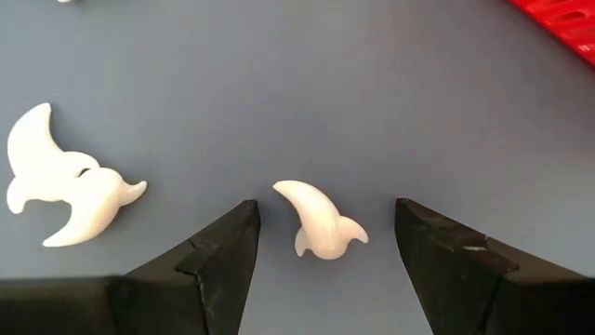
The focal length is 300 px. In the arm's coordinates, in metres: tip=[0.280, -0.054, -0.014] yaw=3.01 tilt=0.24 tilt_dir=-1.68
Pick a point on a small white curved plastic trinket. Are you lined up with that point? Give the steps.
Small white curved plastic trinket: pixel (327, 232)
Spot straight below the gripper: (325, 219)
Offset right in the picture ≈ 0.000 m
Offset up in the picture ≈ -0.002 m
Picture right, in the arm's axes = (cos(yaw), sin(yaw)) = (cos(3.01), sin(3.01)) = (-0.991, 0.131)
Picture up, in the arm's axes = (-sin(yaw), cos(yaw)) = (-0.131, -0.991)
Move = offset right × picture right + offset up × picture up = 0.000 × (-0.991, 0.131) + (-0.002) × (-0.131, -0.991) = (0.000, 0.002) m
New position = tip + move = (0.280, -0.054) + (0.000, 0.002) = (0.280, -0.052) m
Length of the move = √(0.000² + 0.002²) = 0.002 m
Lined up (within 0.02 m)? 0.002 < 0.02, so yes
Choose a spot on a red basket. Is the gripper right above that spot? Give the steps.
Red basket: pixel (564, 15)
Spot straight below the gripper: (325, 219)
Offset right in the picture ≈ 0.075 m
Offset up in the picture ≈ 0.067 m
Picture right, in the arm's axes = (cos(yaw), sin(yaw)) = (cos(3.01), sin(3.01)) = (-0.991, 0.131)
Picture up, in the arm's axes = (-sin(yaw), cos(yaw)) = (-0.131, -0.991)
Move = offset right × picture right + offset up × picture up = 0.075 × (-0.991, 0.131) + 0.067 × (-0.131, -0.991) = (-0.083, -0.057) m
New position = tip + move = (0.280, -0.054) + (-0.083, -0.057) = (0.197, -0.111) m
Length of the move = √((-0.083)² + (-0.057)²) = 0.101 m
Lined up (within 0.02 m)? 0.101 ≥ 0.02, so no
